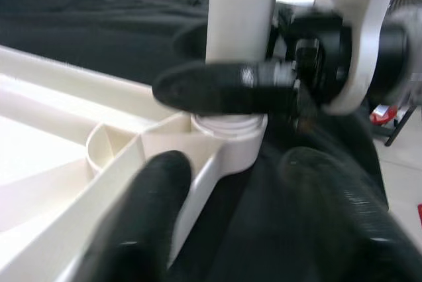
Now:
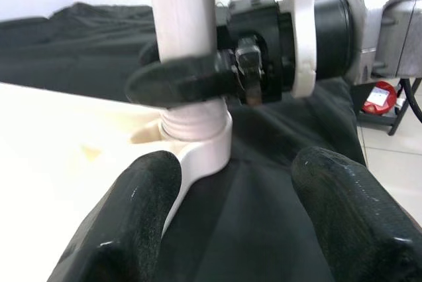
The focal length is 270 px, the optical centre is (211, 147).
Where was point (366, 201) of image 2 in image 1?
on the gripper
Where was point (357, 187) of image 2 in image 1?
on the gripper
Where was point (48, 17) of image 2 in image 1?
out of view
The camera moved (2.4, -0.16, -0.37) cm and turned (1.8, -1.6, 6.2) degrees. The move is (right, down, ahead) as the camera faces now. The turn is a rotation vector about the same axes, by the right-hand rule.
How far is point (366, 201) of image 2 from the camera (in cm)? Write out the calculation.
In image 1: it moves with the camera, so can't triangulate
Estimated depth ~ 6.2 cm
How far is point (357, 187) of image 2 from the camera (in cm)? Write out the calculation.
In image 1: it moves with the camera, so can't triangulate
Estimated depth ~ 6.5 cm
